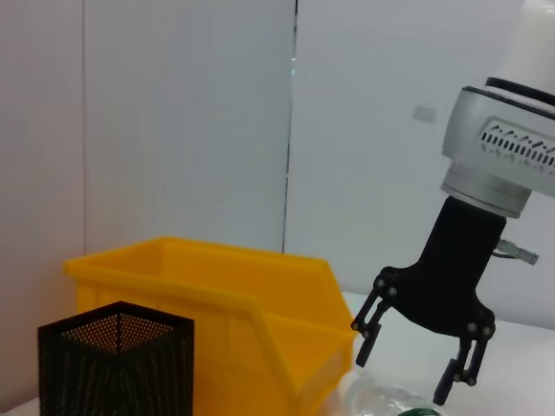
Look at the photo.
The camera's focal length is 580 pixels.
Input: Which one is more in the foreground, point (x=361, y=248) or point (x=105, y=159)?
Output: point (x=105, y=159)
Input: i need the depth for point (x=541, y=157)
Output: 0.363 m
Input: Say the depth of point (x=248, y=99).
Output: 0.776 m
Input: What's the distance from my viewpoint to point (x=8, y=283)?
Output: 0.469 m
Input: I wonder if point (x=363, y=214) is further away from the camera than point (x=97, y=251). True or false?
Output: true
